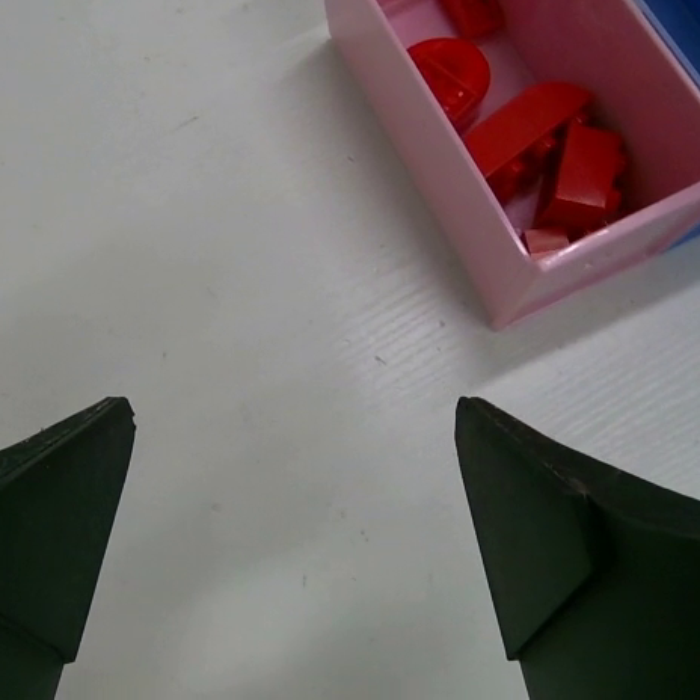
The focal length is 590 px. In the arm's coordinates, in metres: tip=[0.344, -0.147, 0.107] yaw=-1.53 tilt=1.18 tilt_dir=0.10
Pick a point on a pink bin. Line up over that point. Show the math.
Pink bin: pixel (577, 29)
Where the gripper would land: (330, 450)
Error right in the picture: about 0.100 m
Error up in the picture: about 0.146 m
Picture right, in the arm's axes = (cos(yaw), sin(yaw)) = (cos(-1.53), sin(-1.53)) = (0.041, -0.999)
Picture up, in the arm's axes = (-sin(yaw), cos(yaw)) = (0.999, 0.041)
Move = error right * picture right + error up * picture up = 0.100 * (0.041, -0.999) + 0.146 * (0.999, 0.041) = (0.150, -0.094) m
Goal = tip + move = (0.344, -0.147) + (0.150, -0.094) = (0.494, -0.241) m
Length of the move = sqrt(0.150^2 + (-0.094)^2) = 0.177 m
Lined up already (within 0.02 m)? 0.177 >= 0.02, so no
